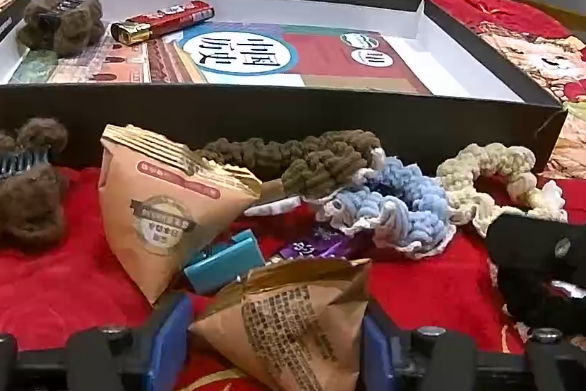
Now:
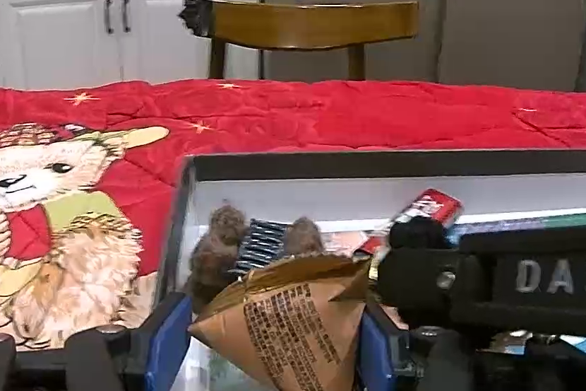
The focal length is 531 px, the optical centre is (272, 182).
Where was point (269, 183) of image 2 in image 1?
out of view
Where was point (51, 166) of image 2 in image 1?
out of view
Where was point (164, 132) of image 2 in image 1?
out of view
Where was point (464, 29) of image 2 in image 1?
out of view
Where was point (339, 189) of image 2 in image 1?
out of view
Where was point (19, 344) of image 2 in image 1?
out of view
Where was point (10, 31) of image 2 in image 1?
out of view
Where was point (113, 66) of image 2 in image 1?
out of view
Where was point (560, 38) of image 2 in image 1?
out of view
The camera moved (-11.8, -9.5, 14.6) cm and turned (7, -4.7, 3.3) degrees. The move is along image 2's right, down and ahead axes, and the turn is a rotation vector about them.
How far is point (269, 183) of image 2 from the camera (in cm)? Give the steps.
Match in image 1: out of view, so can't triangulate
Depth ≈ 26.5 cm
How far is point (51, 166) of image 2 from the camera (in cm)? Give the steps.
Match in image 1: out of view, so can't triangulate
Depth ≈ 33.2 cm
